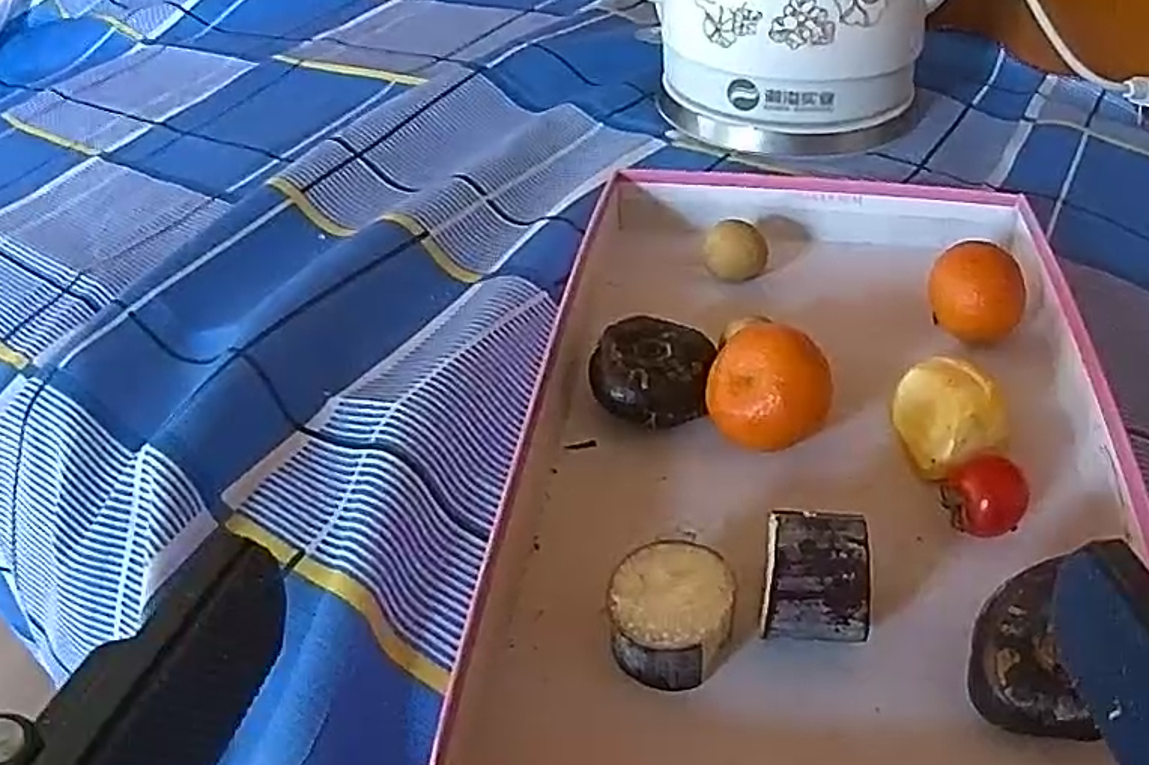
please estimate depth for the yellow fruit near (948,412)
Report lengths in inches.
11.4 in
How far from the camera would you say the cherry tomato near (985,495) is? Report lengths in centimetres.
26.3 cm
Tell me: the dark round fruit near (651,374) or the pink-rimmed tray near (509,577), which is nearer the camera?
the pink-rimmed tray
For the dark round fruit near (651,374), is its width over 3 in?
nope
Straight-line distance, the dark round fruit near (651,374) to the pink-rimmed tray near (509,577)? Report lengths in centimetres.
8.6 cm
